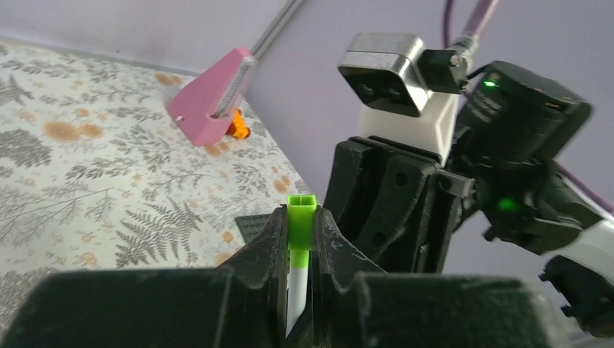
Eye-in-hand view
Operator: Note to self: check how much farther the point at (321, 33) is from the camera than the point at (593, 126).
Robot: 9.0 inches
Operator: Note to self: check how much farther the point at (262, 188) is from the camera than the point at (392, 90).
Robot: 20.9 inches
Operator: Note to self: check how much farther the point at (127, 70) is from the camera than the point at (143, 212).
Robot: 6.6 inches
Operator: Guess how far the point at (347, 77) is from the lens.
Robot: 6.8 inches
